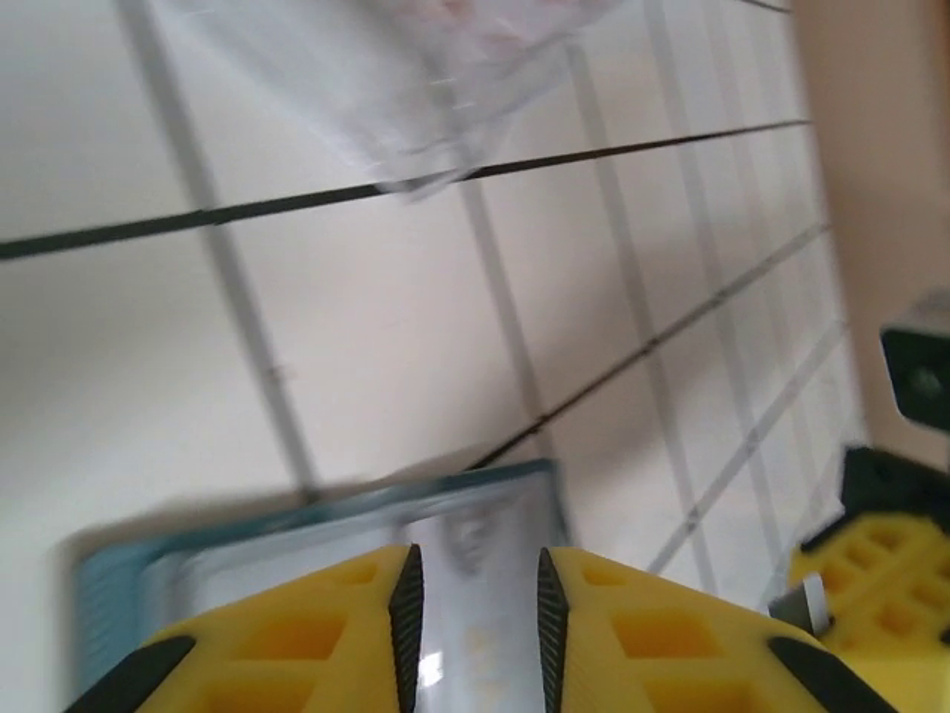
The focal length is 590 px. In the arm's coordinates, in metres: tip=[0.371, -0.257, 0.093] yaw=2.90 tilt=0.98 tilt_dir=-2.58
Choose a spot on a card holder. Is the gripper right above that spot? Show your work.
Card holder: pixel (342, 528)
Spot straight below the gripper: (257, 534)
Offset right in the image ≈ 0.026 m
Offset up in the image ≈ -0.001 m
Image right, in the arm's axes = (cos(yaw), sin(yaw)) = (cos(2.90), sin(2.90)) = (-0.971, 0.239)
Image up, in the arm's axes = (-sin(yaw), cos(yaw)) = (-0.239, -0.971)
Move = offset right × image right + offset up × image up = 0.026 × (-0.971, 0.239) + (-0.001) × (-0.239, -0.971) = (-0.025, 0.007) m
Target = tip + move = (0.371, -0.257) + (-0.025, 0.007) = (0.346, -0.250) m
Length of the move = √((-0.025)² + 0.007²) = 0.026 m
Lined up (within 0.02 m)? 0.026 ≥ 0.02, so no
